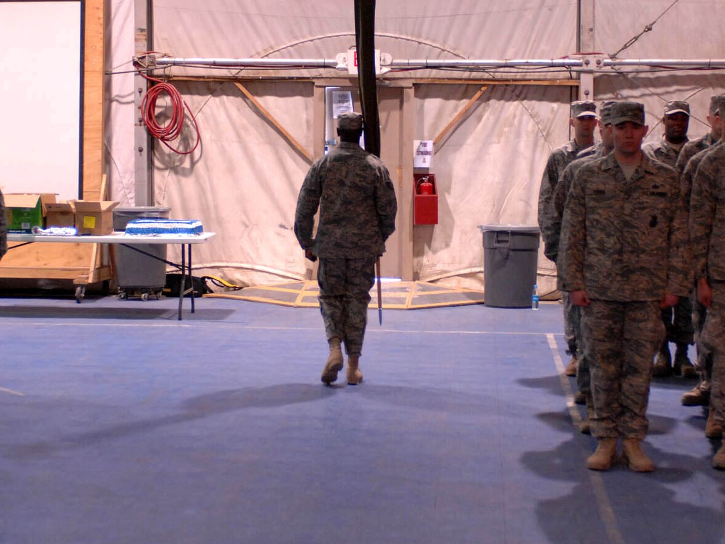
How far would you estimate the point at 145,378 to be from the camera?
23.0ft

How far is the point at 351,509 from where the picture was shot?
431 centimetres

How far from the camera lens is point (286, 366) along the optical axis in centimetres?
750

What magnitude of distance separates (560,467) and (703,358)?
1.48 metres

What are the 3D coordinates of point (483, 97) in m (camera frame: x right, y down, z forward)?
(1.40, -2.03, 12.22)

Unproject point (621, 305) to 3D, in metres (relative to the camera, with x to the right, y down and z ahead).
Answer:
(1.19, 0.15, 4.88)

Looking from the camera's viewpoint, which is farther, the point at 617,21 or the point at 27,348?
the point at 617,21

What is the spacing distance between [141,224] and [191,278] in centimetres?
75

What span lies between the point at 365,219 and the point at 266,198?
573 centimetres

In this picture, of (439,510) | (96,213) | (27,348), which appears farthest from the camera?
(96,213)

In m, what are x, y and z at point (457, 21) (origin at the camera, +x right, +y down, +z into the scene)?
(1.10, -2.89, 12.16)

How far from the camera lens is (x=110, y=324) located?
9.62 metres

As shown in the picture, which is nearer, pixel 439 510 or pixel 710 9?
pixel 439 510

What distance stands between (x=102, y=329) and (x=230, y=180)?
3.52m

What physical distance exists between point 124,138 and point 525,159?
4672 mm

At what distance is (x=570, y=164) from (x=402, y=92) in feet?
21.7

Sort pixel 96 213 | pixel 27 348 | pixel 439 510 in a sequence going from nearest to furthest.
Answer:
pixel 439 510 < pixel 27 348 < pixel 96 213

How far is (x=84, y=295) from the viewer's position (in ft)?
38.4

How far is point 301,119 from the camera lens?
12239 millimetres

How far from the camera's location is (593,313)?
16.1 ft

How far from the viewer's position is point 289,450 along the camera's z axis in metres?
5.23

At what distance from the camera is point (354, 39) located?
1244 cm

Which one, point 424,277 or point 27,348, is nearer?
point 27,348
